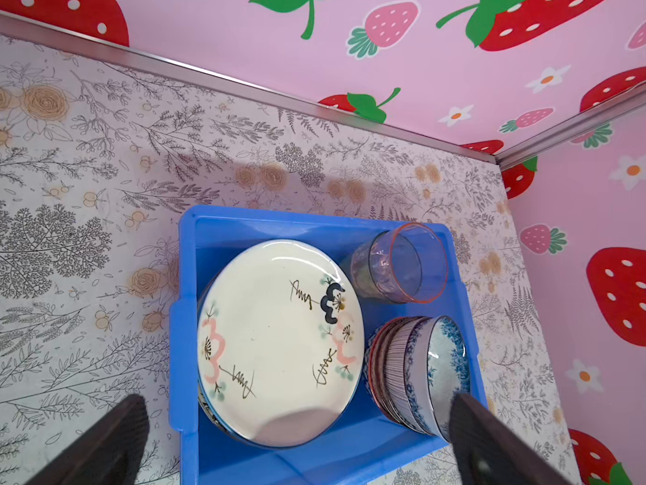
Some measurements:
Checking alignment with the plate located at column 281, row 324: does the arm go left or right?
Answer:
left
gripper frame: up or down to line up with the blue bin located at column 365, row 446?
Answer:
down
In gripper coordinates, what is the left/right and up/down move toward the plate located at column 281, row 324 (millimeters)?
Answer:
19mm to the left, then 161mm down
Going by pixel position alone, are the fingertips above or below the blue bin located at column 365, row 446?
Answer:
above
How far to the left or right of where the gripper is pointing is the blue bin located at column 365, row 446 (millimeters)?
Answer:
72mm to the right
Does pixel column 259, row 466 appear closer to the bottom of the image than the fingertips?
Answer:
yes
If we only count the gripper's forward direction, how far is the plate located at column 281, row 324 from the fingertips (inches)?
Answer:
8.4in
